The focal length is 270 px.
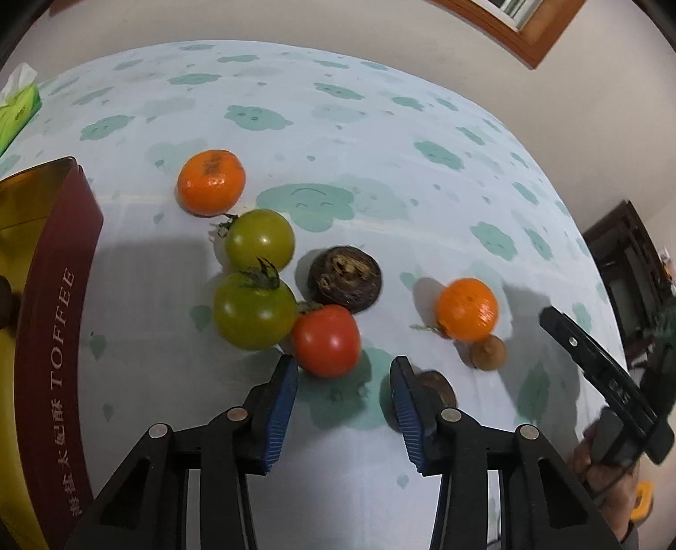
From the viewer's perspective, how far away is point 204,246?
0.14 m

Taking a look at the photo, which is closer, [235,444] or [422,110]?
[235,444]

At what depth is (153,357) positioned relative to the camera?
0.10 m

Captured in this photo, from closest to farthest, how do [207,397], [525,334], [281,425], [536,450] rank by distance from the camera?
[536,450] < [281,425] < [207,397] < [525,334]

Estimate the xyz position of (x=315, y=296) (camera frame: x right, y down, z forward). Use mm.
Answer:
(-12, 11, 138)

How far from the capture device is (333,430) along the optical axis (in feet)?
0.38

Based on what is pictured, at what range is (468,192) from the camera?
0.26 m

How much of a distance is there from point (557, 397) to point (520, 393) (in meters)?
0.07

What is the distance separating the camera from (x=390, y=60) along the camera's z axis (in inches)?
22.17

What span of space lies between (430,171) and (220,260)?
0.710 ft

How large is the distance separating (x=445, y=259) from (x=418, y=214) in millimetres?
44

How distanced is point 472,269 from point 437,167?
12.7 cm

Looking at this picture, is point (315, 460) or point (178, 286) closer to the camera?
point (315, 460)

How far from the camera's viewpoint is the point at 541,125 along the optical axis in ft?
2.30

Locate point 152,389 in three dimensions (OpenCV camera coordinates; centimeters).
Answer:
(-8.8, 5.2, 9.7)

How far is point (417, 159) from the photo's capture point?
0.844 feet

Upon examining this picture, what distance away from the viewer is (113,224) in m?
0.13

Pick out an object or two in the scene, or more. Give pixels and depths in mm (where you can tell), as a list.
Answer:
- dark wrinkled fruit (345,280): 132 mm
- green tissue pack (13,110)
- red tomato (325,341): 112 mm
- dark red TOFFEE wall (53,301)
- small brown fruit (487,353): 143 mm
